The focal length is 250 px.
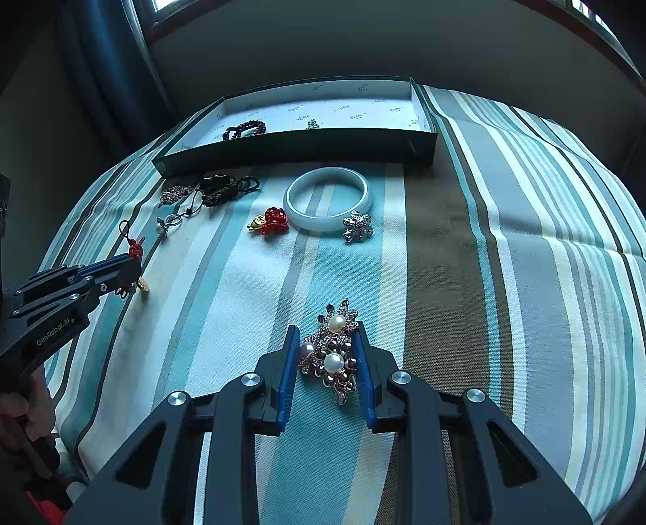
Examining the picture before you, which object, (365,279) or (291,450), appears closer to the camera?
(291,450)

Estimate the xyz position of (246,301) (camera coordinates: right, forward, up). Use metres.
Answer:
(-0.050, 0.151, -0.020)

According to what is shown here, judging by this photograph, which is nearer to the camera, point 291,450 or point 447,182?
point 291,450

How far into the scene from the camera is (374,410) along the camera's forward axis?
0.065 metres

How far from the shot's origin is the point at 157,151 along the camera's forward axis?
0.343 meters

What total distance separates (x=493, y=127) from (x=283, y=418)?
1.319 ft

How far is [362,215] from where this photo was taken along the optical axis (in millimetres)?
169

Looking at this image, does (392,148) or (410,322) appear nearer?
(410,322)

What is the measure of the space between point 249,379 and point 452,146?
274mm

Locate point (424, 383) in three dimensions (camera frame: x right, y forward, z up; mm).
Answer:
(32, 71, -37)

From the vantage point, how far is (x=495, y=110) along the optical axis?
1.035 feet

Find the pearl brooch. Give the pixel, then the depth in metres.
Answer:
[331, 355], 0.104 metres

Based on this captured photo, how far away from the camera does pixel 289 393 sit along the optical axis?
80mm

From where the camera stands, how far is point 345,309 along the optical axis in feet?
0.431

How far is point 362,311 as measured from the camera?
0.449 feet

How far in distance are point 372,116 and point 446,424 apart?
0.322 metres

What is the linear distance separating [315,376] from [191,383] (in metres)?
0.079

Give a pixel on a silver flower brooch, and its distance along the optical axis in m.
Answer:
(357, 227), 0.160 m

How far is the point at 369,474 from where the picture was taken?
0.089 meters
